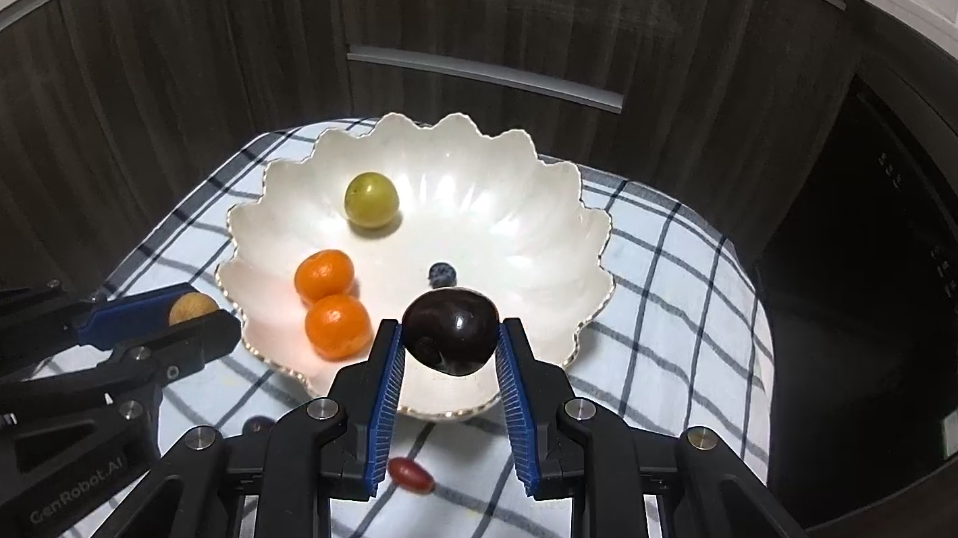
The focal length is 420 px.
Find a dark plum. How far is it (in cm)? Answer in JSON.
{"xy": [452, 331], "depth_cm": 10.7}
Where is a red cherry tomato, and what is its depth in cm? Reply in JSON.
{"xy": [410, 474], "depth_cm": 21.1}
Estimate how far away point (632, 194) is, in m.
0.405
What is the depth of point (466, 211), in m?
0.381
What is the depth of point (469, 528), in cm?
19.5
